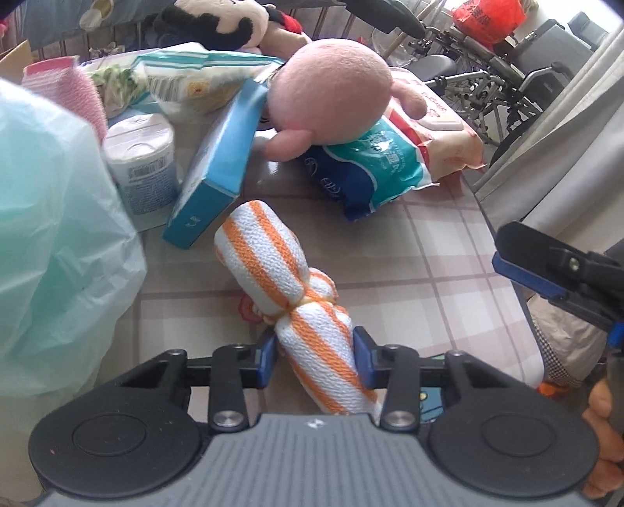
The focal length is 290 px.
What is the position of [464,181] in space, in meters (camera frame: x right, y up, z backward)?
(0.182, 0.106, -0.317)

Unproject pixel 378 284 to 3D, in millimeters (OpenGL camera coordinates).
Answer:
(46, -12, -215)

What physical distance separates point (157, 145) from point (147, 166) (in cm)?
1.4

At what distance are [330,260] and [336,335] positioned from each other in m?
0.092

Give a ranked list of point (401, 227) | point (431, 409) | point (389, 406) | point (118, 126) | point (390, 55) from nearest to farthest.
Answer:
point (389, 406) < point (118, 126) < point (431, 409) < point (401, 227) < point (390, 55)

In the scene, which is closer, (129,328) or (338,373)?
(338,373)

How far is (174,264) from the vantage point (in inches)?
7.06

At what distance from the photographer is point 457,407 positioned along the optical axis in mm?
61

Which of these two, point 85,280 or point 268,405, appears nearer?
point 85,280

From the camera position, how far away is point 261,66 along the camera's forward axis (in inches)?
6.70

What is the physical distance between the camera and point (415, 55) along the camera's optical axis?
100.9cm

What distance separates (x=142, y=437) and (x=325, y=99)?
18.7 cm

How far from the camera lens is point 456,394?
71mm

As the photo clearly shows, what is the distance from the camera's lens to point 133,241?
0.127 meters

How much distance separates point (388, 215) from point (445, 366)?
0.600ft

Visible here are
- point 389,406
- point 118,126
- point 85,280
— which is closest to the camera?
point 389,406

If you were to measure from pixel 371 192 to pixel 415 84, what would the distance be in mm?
216

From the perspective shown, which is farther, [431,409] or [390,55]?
[390,55]

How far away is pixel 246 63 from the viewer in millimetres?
163

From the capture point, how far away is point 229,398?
70mm

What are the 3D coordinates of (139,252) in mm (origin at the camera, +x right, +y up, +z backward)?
(-95, 8, -135)

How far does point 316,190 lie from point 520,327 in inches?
9.38

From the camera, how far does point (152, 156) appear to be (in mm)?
143
